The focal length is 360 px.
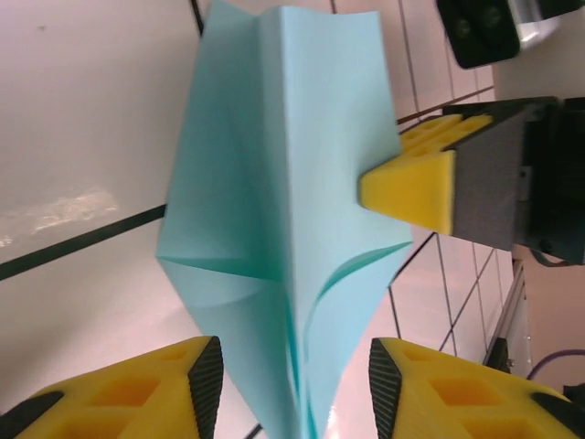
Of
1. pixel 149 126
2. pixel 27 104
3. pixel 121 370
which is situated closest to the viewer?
pixel 121 370

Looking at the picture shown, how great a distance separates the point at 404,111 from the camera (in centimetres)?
27.2

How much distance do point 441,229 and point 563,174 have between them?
2.39 inches

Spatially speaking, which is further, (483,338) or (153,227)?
(483,338)

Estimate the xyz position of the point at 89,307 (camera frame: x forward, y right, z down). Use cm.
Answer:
(10.4, -5.9, 2.5)

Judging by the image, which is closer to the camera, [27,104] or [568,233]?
[27,104]

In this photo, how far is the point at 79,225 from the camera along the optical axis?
0.337 ft

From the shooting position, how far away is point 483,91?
455 mm

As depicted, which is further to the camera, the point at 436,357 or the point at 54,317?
the point at 54,317

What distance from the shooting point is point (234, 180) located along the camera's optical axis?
0.14 m

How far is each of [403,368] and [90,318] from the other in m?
0.09

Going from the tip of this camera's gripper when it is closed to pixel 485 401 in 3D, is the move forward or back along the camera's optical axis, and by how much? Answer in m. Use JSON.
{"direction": "back", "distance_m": 0.028}

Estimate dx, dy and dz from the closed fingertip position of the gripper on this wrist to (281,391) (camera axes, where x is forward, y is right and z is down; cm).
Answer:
(5.3, -0.5, 3.5)

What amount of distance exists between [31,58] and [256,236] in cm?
8.8

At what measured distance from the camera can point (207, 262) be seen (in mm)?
132

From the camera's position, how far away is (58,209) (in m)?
0.10

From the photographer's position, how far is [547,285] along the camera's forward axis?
0.62 metres

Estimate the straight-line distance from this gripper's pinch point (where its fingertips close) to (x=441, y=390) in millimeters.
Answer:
38

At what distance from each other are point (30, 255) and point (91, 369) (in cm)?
3.7

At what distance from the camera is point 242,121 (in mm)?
143

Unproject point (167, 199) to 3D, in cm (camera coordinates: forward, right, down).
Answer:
(12.4, -4.2, -0.7)

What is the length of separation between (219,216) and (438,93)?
0.28 metres

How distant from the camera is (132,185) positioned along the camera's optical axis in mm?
115

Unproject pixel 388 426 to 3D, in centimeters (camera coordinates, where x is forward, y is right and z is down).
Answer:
(7.7, 2.1, 4.4)

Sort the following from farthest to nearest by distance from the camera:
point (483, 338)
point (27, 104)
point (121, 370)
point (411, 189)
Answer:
point (483, 338)
point (411, 189)
point (27, 104)
point (121, 370)

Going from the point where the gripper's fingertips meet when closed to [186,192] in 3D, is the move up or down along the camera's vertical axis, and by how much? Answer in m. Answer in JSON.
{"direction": "up", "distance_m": 0.045}

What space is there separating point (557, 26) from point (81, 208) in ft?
0.63
